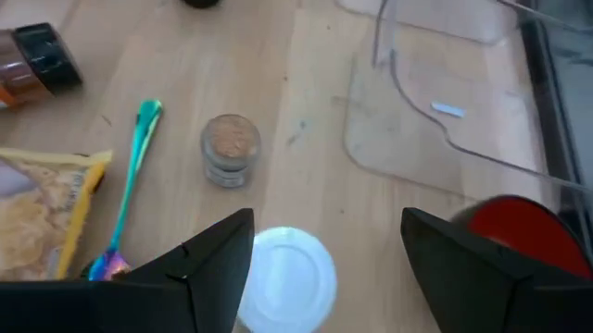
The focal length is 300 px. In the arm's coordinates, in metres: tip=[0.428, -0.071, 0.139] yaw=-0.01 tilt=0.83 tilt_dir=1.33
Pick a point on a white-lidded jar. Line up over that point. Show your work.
White-lidded jar: at (288, 276)
Going straight down, the gripper lands at: (306, 233)
Error right in the picture ~ -0.009 m
Error up in the picture ~ -0.018 m
Picture right, in the arm's axes = (cos(yaw), sin(yaw)) = (cos(-0.01), sin(-0.01)) = (1.000, -0.010)
Picture up, in the arm's axes = (-sin(yaw), cos(yaw)) = (0.010, 1.000)
Move = error right * picture right + error up * picture up = -0.009 * (1.000, -0.010) + (-0.018) * (0.010, 1.000) = (-0.009, -0.018) m
New position = tip + move = (0.428, -0.071) + (-0.009, -0.018) = (0.419, -0.089) m
Length of the move = sqrt((-0.009)**2 + (-0.018)**2) = 0.02012 m
Lined up already (within 0.02 m)? 0.02012 >= 0.02, so no
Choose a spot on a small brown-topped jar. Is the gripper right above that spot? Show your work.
Small brown-topped jar: at (230, 147)
Going straight down, the gripper lands at: (306, 233)
Error right in the picture ~ -0.039 m
Error up in the picture ~ 0.062 m
Picture right, in the arm's axes = (cos(yaw), sin(yaw)) = (cos(-0.01), sin(-0.01)) = (1.000, -0.010)
Picture up, in the arm's axes = (-sin(yaw), cos(yaw)) = (0.010, 1.000)
Move = error right * picture right + error up * picture up = -0.039 * (1.000, -0.010) + 0.062 * (0.010, 1.000) = (-0.038, 0.062) m
New position = tip + move = (0.428, -0.071) + (-0.038, 0.062) = (0.390, -0.009) m
Length of the move = sqrt((-0.038)**2 + 0.062**2) = 0.073 m
Lined up (within 0.02 m)? 0.073 >= 0.02, so no
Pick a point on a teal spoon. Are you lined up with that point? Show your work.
Teal spoon: at (130, 185)
Going straight down, the gripper lands at: (306, 233)
Error right in the picture ~ -0.104 m
Error up in the picture ~ 0.048 m
Picture right, in the arm's axes = (cos(yaw), sin(yaw)) = (cos(-0.01), sin(-0.01)) = (1.000, -0.010)
Picture up, in the arm's axes = (-sin(yaw), cos(yaw)) = (0.010, 1.000)
Move = error right * picture right + error up * picture up = -0.104 * (1.000, -0.010) + 0.048 * (0.010, 1.000) = (-0.104, 0.049) m
New position = tip + move = (0.428, -0.071) + (-0.104, 0.049) = (0.324, -0.022) m
Length of the move = sqrt((-0.104)**2 + 0.049**2) = 0.115 m
Lined up (within 0.02 m)? 0.115 >= 0.02, so no
